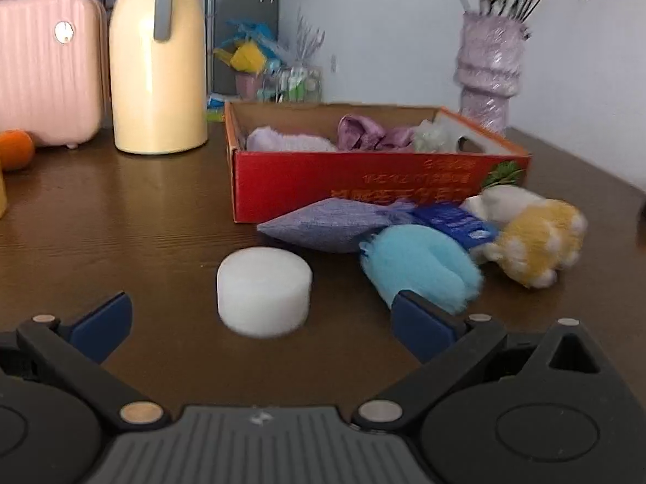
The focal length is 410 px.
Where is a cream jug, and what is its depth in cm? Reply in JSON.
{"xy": [159, 46], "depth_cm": 49.2}
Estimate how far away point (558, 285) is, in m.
0.28
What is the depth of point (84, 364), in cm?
7.1
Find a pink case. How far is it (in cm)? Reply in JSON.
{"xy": [11, 68], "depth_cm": 48.5}
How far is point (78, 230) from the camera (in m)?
0.36
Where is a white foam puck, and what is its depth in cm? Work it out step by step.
Position in the image: (264, 290)
Endpoints: (216, 288), (310, 297)
Size in pixels = sqrt((310 - 216)^2 + (297 - 288)^2) = 94 px
Physical size: about 5.9 cm
Depth = focal length * physical size / size in pixels = 410 * 5.9 / 94 = 25.7 cm
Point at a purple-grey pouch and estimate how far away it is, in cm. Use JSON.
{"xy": [326, 221], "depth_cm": 29.1}
